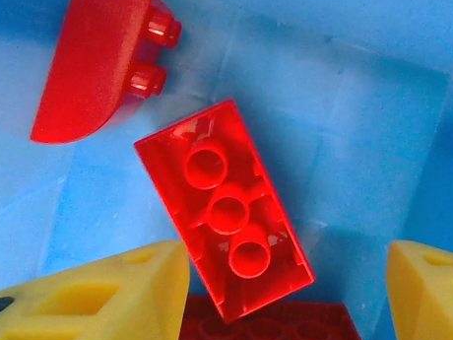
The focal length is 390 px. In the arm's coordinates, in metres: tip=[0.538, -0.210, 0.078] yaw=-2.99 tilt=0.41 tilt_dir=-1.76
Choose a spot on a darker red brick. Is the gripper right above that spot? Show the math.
Darker red brick: pixel (277, 331)
Going straight down, the gripper lands at: (273, 224)
Gap right in the image ≈ 0.001 m
Gap up in the image ≈ -0.036 m
Image right, in the arm's axes = (cos(yaw), sin(yaw)) = (cos(-2.99), sin(-2.99)) = (-0.989, -0.151)
Image up, in the arm's axes = (-sin(yaw), cos(yaw)) = (0.151, -0.989)
Move = gap right × image right + gap up × image up = 0.001 × (-0.989, -0.151) + (-0.036) × (0.151, -0.989) = (-0.006, 0.035) m
Goal = tip + move = (0.538, -0.210) + (-0.006, 0.035) = (0.532, -0.175) m
Length of the move = √((-0.006)² + 0.035²) = 0.036 m
Lined up (within 0.02 m)? 0.036 ≥ 0.02, so no
